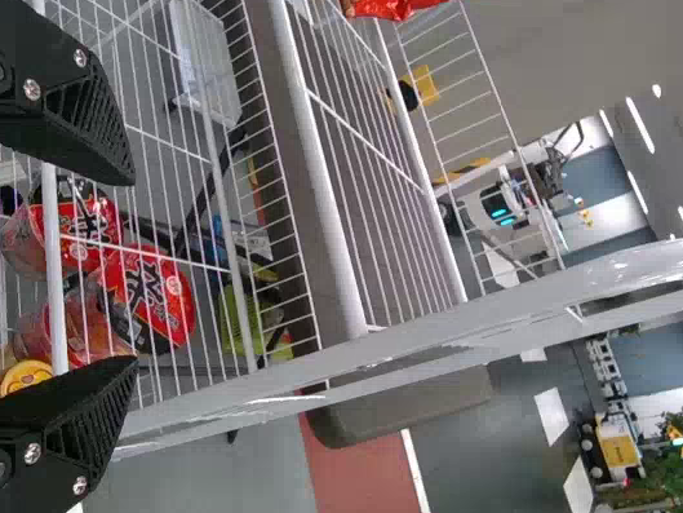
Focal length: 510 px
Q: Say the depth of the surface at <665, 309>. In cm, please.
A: Somewhere near 43.1 centimeters.
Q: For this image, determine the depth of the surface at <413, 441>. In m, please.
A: It's 2.608 meters away.
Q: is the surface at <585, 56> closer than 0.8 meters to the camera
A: No.
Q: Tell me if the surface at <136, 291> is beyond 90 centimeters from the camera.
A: No.
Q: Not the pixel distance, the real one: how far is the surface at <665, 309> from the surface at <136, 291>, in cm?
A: About 53.5 centimeters, straight-line.
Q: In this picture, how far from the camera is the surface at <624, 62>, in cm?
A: About 184.7 centimeters.
